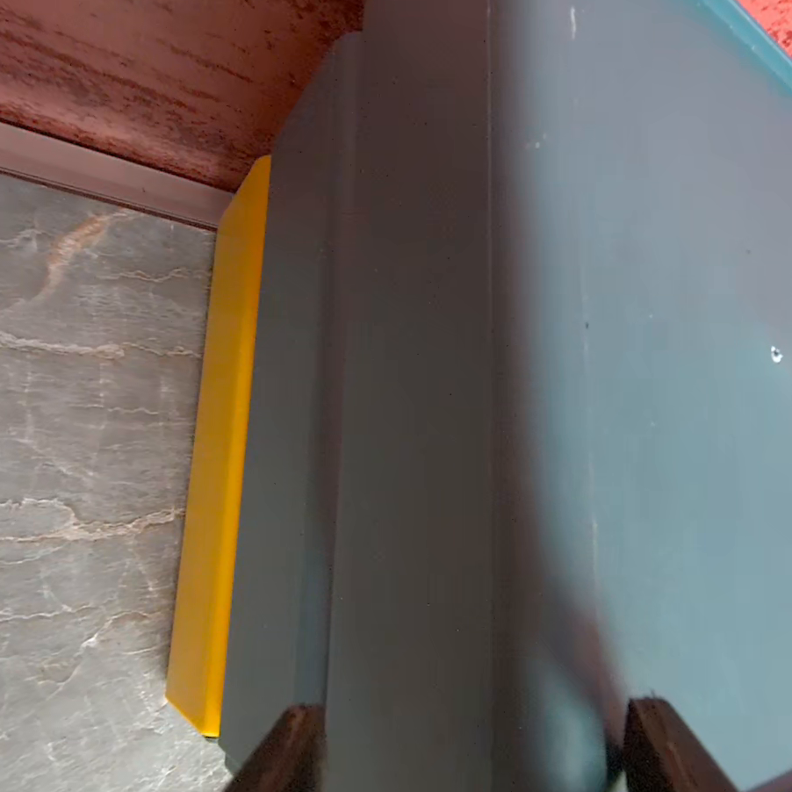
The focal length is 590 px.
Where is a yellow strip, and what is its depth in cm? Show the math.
Location: (193, 660)
Endpoints: (191, 723), (242, 183)
Size in the image = sqrt((242 - 191)**2 + (723 - 183)**2) = 542 px
Physical size ~ 20.0 cm
Depth = focal length * physical size / size in the image = 590 * 20.0 / 542 = 21.8 cm
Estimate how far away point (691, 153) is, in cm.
14.7
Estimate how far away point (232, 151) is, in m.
0.298
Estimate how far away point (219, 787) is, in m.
0.254
